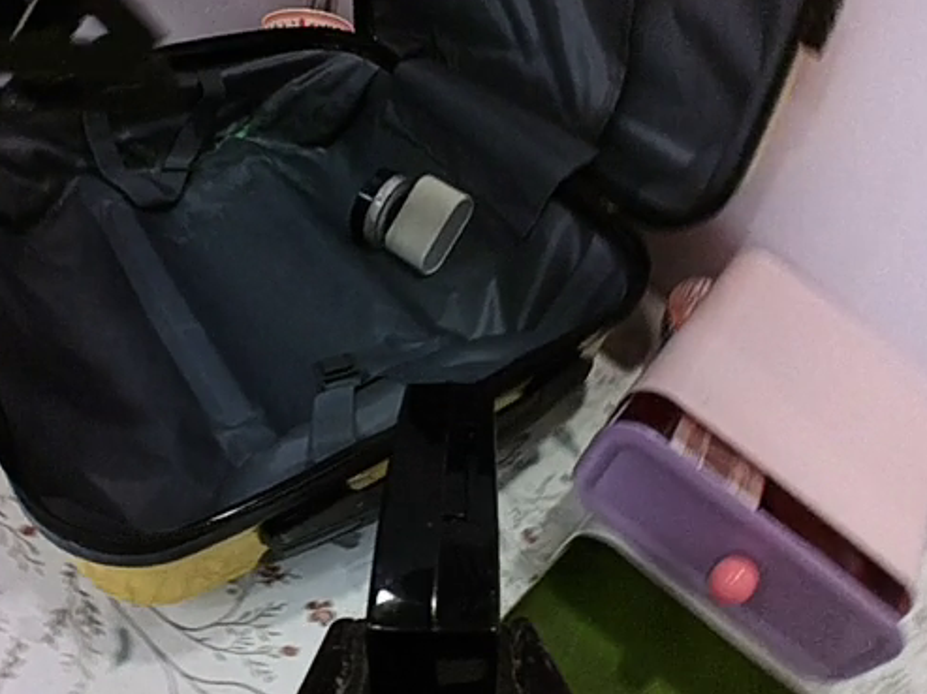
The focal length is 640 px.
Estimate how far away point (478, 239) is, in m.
0.522
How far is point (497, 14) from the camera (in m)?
0.555
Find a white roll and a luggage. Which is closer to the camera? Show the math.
White roll: at (425, 232), depth ≈ 50.9 cm
Luggage: at (190, 354), depth ≈ 39.1 cm
Comparison: 39.1 < 50.9
Answer: luggage
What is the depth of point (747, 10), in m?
0.402
